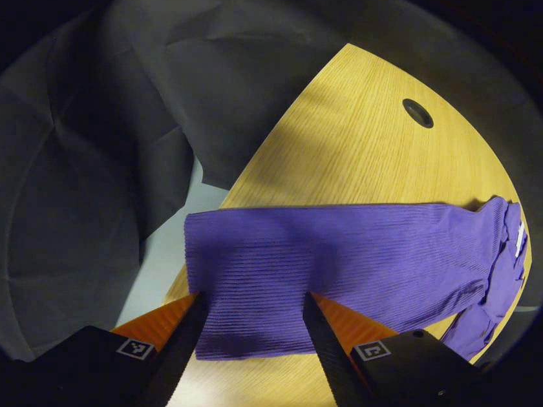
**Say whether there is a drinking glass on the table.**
No, there is no drinking glass on the table.

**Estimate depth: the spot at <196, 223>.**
13.9 cm

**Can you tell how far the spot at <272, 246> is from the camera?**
14.2 cm

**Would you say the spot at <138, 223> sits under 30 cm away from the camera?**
no

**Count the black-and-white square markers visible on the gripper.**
Two markers

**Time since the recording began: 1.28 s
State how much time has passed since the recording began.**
1.28 s have passed since the recording began.

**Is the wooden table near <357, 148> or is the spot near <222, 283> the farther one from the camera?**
the wooden table

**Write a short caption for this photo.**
A purple ribbed garment lies across a light wooden table in front of a robot gripper.

